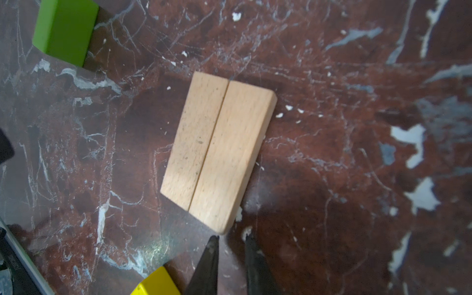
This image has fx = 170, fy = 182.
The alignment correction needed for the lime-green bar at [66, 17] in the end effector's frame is 14.5cm to the left and 11.9cm up.
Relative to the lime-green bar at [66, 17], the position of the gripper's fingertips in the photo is lower.
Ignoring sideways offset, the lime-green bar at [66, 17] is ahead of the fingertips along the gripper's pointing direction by 12.4cm.
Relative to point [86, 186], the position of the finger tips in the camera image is lower.
